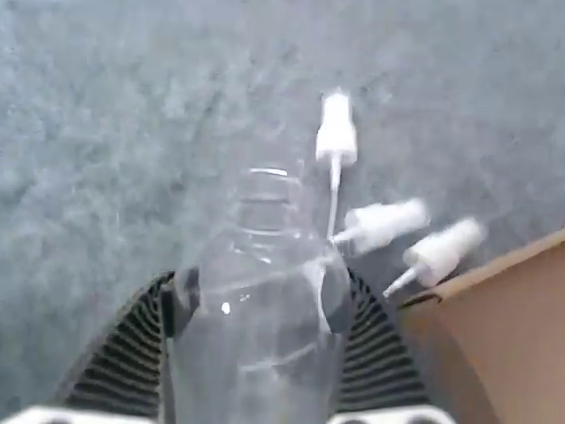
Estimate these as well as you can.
sensor-to-spot at (526, 233) distance - 0.279m.
sensor-to-spot at (245, 202) distance - 0.243m.
sensor-to-spot at (93, 334) distance - 0.210m.
sensor-to-spot at (9, 0) distance - 0.292m.
sensor-to-spot at (363, 358) distance - 0.098m.
sensor-to-spot at (297, 35) distance - 0.321m.
camera-to-spot at (90, 259) distance - 0.226m.
